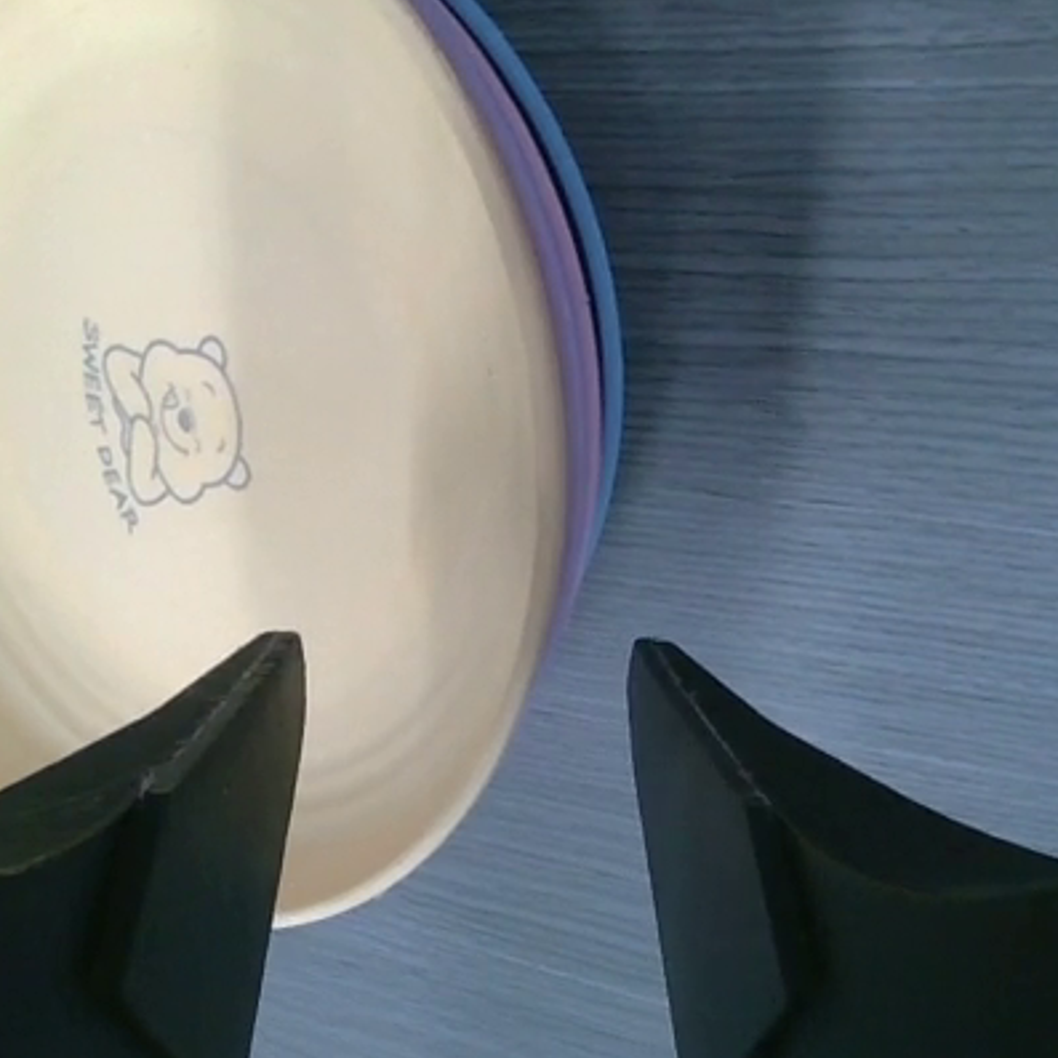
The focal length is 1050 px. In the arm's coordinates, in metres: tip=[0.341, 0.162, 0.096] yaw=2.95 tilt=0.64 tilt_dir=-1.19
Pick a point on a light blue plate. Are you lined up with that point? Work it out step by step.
Light blue plate: pixel (616, 401)
Where the gripper would land if lowered vertically: (606, 495)
Error right in the picture ≈ 0.009 m
Error up in the picture ≈ 0.027 m
Picture right, in the arm's axes = (cos(yaw), sin(yaw)) = (cos(2.95), sin(2.95)) = (-0.982, 0.190)
Picture up, in the arm's axes = (-sin(yaw), cos(yaw)) = (-0.190, -0.982)
Move = error right × picture right + error up × picture up = 0.009 × (-0.982, 0.190) + 0.027 × (-0.190, -0.982) = (-0.014, -0.025) m
Target = tip + move = (0.341, 0.162) + (-0.014, -0.025) = (0.327, 0.137) m
Length of the move = √((-0.014)² + (-0.025)²) = 0.029 m
Lined up (within 0.02 m)? 0.029 ≥ 0.02, so no
